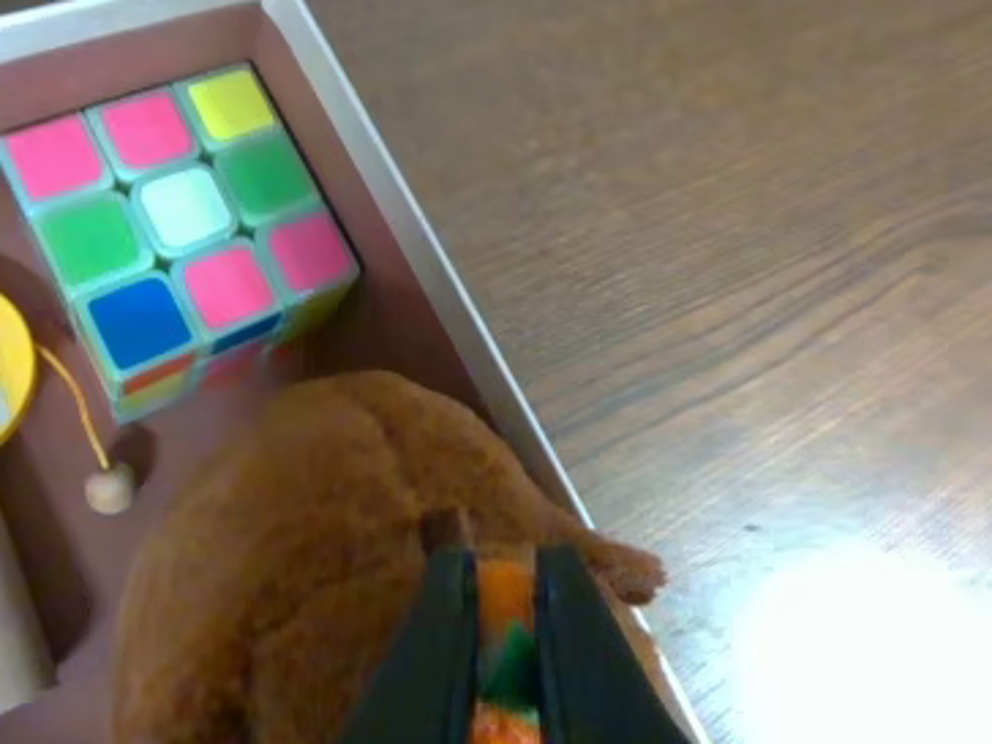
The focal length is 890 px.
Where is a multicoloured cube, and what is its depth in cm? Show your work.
Position in the image: (194, 246)
Opposite edges: (58, 285), (306, 171)
Apparent size = √((306 - 58)² + (285 - 171)²) = 273 px
Physical size ≈ 5.5 cm
Distance from the camera = focal length × physical size / apparent size = 890 × 5.5 / 273 = 17.9 cm
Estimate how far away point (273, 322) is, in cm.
19.4
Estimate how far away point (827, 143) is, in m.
0.343
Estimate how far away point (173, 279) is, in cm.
17.9
